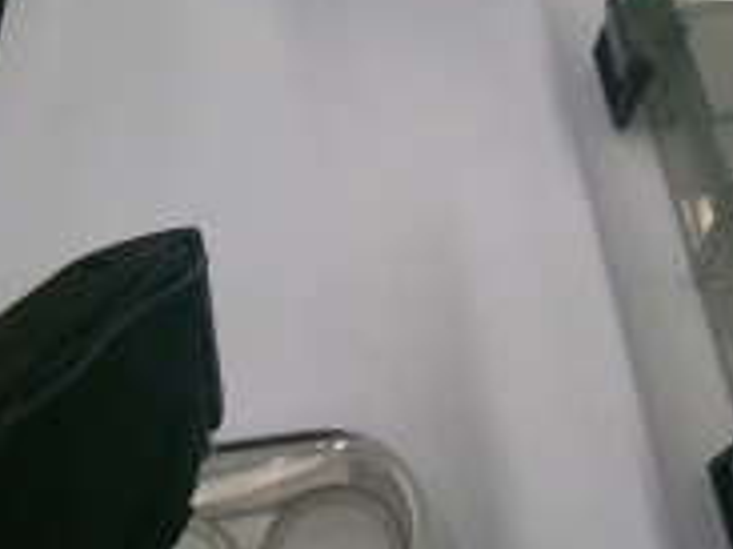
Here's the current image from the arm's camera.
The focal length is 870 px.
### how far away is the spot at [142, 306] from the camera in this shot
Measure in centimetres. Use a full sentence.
From the lens, the spot at [142, 306] is about 8.1 cm away.

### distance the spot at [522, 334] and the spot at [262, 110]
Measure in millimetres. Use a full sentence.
The Euclidean distance from the spot at [522, 334] to the spot at [262, 110] measures 93 mm.

